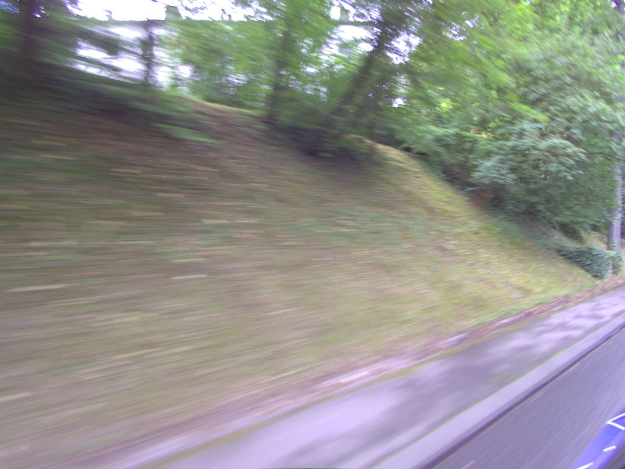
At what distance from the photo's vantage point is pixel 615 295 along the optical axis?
8786mm

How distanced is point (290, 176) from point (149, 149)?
2607 mm

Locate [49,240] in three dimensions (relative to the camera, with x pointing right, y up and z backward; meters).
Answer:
(-2.57, -0.06, -3.76)

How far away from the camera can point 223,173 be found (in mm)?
6512

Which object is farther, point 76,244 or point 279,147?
point 279,147

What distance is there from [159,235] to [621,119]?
390 inches

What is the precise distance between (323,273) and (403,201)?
456 cm

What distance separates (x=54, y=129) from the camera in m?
5.37

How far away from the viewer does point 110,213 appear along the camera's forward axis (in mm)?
4441

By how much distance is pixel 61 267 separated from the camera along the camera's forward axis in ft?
11.8

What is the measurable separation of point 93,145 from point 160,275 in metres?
2.62

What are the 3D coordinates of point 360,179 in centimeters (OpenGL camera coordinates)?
(114, 127, -924)

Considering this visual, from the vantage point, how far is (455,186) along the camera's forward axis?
13.3 metres

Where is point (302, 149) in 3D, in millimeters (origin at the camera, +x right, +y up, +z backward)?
(-247, 1931, -9099)

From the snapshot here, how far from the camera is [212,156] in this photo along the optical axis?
6816mm

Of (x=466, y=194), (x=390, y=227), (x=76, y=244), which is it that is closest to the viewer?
(x=76, y=244)

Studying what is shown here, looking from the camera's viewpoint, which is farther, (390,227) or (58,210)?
(390,227)

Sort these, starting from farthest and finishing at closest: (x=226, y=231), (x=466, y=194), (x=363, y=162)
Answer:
(x=466, y=194), (x=363, y=162), (x=226, y=231)

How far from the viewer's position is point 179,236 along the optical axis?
15.1 ft

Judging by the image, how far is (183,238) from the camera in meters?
4.68

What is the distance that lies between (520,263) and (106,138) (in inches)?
356

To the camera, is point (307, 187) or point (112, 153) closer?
point (112, 153)

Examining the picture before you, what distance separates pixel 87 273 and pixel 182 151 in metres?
3.34
